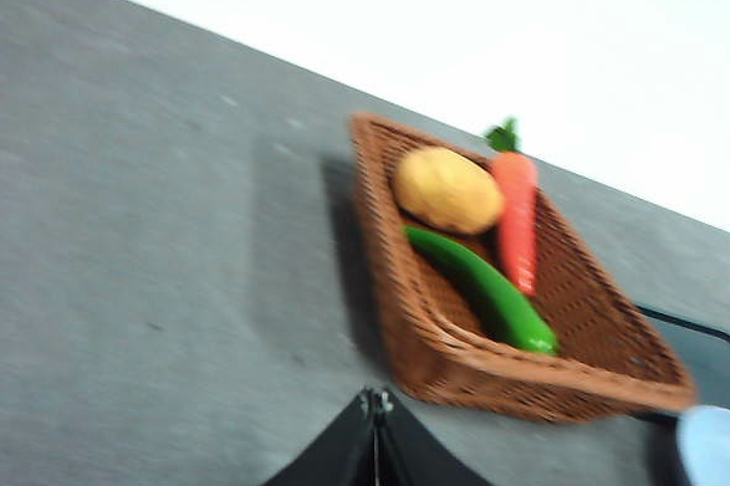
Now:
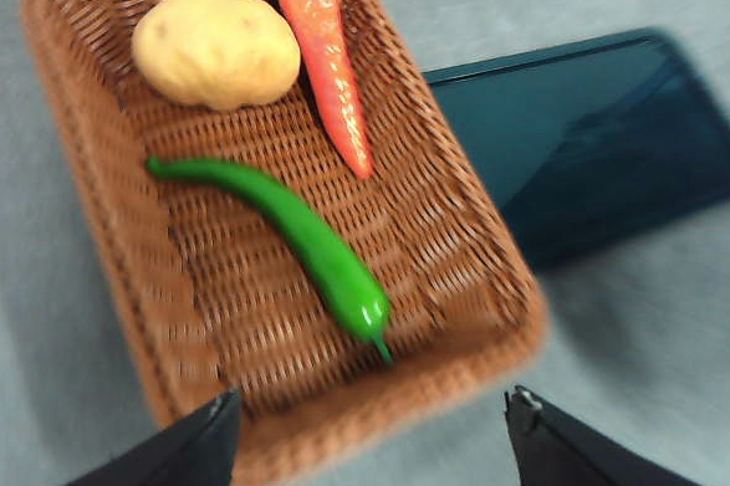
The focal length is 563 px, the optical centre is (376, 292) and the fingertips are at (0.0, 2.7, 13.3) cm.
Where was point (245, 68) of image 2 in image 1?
[470, 194]
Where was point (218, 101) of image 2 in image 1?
[439, 212]
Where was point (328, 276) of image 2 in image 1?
[507, 314]
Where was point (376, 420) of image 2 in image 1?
[550, 369]
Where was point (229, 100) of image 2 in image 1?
[448, 213]
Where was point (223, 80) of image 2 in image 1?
[454, 194]
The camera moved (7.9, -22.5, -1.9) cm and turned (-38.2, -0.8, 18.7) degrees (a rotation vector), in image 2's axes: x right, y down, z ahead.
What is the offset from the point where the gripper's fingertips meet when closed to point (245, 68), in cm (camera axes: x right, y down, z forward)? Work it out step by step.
In image 1: (470, 194)
Lens distortion: small
With the camera's turn undone = (470, 194) rotated by (38.2, 0.8, -18.7) degrees = (389, -376)
Shift in y = -376 − 68 = -444 px
Pixels from centre = -376 − 292 = -668 px
Depth = (focal length × move down − pixels from centre × move ahead) / shift = (563 × (-22.5) − (-668) × (-1.9)) / (-444) = (-12667.5 − 1269.2) / (-444) = -13936.7 / (-444) = 31.4 cm
Right of the camera = (x − centre x) × depth / focal length = (245 − 376) × 31.4 / 563 = -7.3 cm
Down from the camera = (y − centre y) × depth / focal length = (68 − 292) × 31.4 / 563 = -12.5 cm
Offset = (right, down, depth) − fingertips = (-7.3, -12.5, 31.4) − (0.0, 2.7, 13.3) = (-7.3, -15.2, 18.1) cm
If I closed now, would that point be between the fingertips? no
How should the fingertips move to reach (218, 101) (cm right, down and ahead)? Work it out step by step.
In image 1: (439, 212)
Lens distortion: small
With the camera's turn undone = (439, 212) rotated by (38.2, 0.8, -18.7) degrees = (353, -319)
Shift in y = -319 − 101 = -420 px
Pixels from centre = -319 − 292 = -611 px
Depth = (focal length × move down − pixels from centre × move ahead) / shift = (563 × (-22.5) − (-611) × (-1.9)) / (-420) = (-12667.5 − 1160.9) / (-420) = -13828.4 / (-420) = 32.9 cm
Right of the camera = (x − centre x) × depth / focal length = (218 − 376) × 32.9 / 563 = -9.2 cm
Down from the camera = (y − centre y) × depth / focal length = (101 − 292) × 32.9 / 563 = -11.2 cm
Offset = (right, down, depth) − fingertips = (-9.2, -11.2, 32.9) − (0.0, 2.7, 13.3) = (-9.2, -13.9, 19.6) cm
If I closed now, would that point be between the fingertips? no
